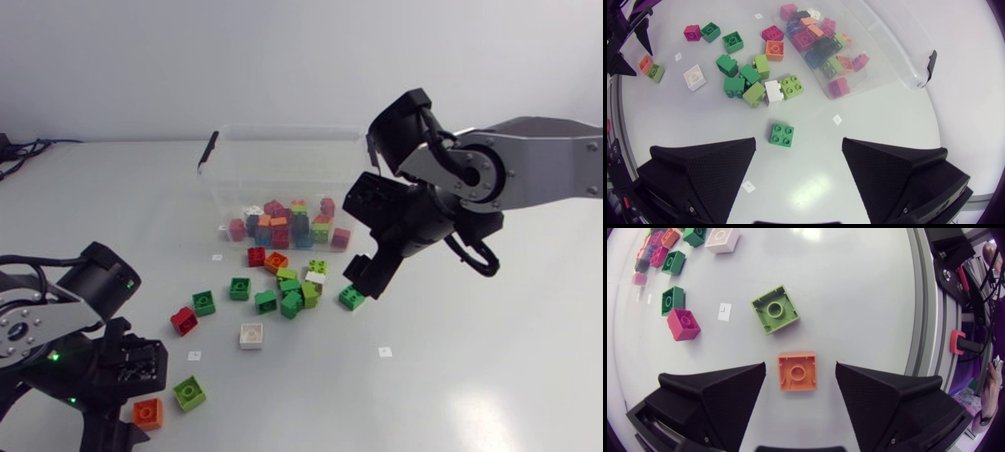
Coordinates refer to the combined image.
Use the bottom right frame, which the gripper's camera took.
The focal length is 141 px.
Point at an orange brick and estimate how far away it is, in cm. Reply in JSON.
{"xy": [797, 370], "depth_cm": 11.5}
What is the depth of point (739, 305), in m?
0.135
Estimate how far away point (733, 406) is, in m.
0.061
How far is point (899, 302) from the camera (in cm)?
13.2
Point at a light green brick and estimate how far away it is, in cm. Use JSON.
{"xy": [775, 309], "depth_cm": 11.9}
